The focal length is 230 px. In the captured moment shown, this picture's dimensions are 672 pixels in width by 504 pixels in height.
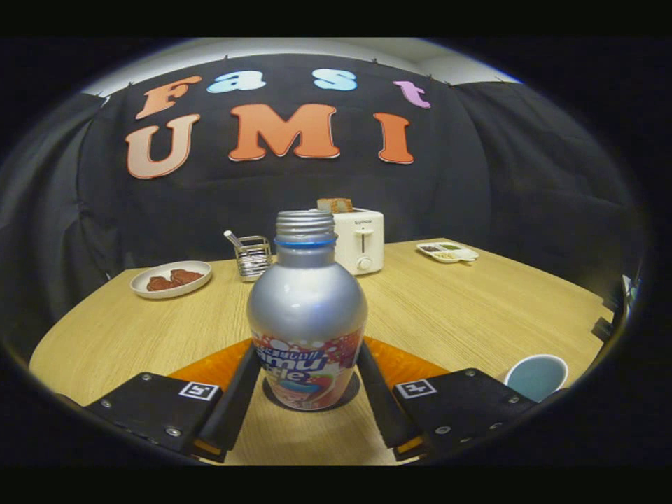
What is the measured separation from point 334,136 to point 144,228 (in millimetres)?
659

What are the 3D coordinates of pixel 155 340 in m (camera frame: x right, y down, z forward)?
(-0.233, 0.134, 0.209)

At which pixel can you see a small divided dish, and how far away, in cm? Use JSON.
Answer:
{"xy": [447, 251], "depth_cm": 55.5}

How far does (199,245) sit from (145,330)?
418mm

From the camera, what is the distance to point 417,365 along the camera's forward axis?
94 mm

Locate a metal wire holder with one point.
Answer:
(253, 257)

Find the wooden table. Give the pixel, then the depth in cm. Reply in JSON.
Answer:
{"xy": [463, 315], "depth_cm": 29.5}

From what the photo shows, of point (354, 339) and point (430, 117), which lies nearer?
point (354, 339)

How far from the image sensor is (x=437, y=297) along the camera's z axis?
352mm

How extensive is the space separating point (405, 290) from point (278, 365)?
316 millimetres

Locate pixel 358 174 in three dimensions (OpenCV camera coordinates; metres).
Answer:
(0.072, -0.262, 0.644)

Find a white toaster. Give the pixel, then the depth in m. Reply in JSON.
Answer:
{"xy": [360, 241], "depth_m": 0.435}

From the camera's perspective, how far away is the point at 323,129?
0.571 metres

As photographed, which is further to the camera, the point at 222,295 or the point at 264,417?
the point at 222,295

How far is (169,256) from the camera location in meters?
0.571

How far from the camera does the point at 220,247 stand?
0.608 meters

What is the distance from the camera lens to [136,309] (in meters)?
0.275

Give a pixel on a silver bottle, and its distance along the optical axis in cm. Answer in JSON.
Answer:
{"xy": [306, 308], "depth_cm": 9.2}

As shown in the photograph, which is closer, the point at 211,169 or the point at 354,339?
the point at 354,339

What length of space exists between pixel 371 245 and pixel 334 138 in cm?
39.4

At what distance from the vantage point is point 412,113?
612 mm

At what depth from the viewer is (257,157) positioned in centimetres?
55.5

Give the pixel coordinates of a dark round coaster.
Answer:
[346,398]
